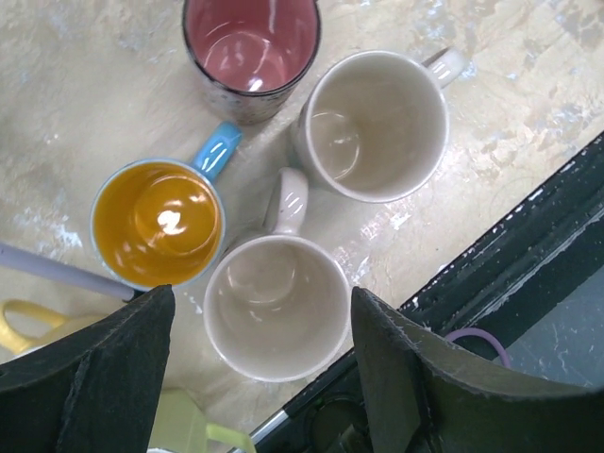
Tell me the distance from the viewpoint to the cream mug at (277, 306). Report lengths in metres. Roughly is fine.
About 0.38 metres
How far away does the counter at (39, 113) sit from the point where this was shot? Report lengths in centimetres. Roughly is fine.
About 34 centimetres
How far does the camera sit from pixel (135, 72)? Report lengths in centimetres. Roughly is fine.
About 35 centimetres
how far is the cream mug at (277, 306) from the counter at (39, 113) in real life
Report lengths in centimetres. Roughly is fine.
About 27 centimetres
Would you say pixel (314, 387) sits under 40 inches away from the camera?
Yes
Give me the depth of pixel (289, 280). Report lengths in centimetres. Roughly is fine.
About 39 centimetres
